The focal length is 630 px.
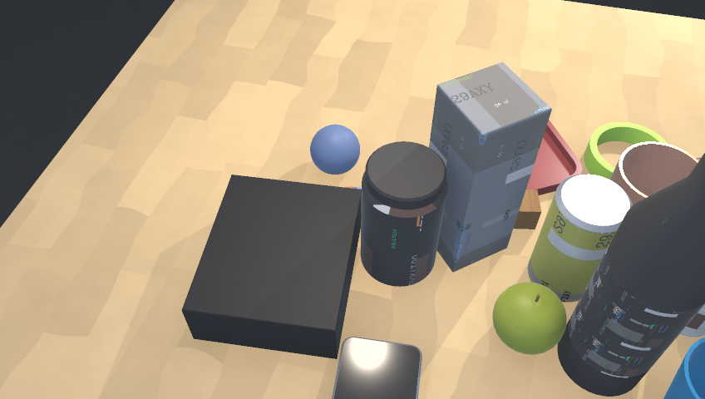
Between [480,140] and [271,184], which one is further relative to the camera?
[271,184]

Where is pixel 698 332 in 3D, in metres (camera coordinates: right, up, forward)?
(0.323, -0.124, 0.587)

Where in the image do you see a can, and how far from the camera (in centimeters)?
(577, 233), 53.7 centimeters

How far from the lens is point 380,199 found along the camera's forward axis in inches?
21.13

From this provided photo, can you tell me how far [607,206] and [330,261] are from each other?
0.815ft

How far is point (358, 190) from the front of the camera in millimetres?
639

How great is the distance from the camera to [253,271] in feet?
1.893

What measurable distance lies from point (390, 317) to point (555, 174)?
0.878 feet

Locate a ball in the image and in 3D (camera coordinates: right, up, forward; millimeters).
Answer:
[335, 150], at (-19, 54, 684)

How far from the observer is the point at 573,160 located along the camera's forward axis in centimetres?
72.4

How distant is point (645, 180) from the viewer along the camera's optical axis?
668 millimetres

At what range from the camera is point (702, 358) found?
51.9cm

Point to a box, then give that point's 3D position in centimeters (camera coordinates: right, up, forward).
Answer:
[485,159], at (10.9, 3.3, 51.6)

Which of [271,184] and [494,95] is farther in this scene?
[271,184]

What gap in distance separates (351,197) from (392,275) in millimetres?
89

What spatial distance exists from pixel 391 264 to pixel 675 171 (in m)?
0.308

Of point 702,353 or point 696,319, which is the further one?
point 696,319

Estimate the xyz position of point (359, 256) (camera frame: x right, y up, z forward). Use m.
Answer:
(0.007, -0.059, 0.654)

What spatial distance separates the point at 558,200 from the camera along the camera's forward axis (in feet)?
1.793

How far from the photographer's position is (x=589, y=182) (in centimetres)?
55.7
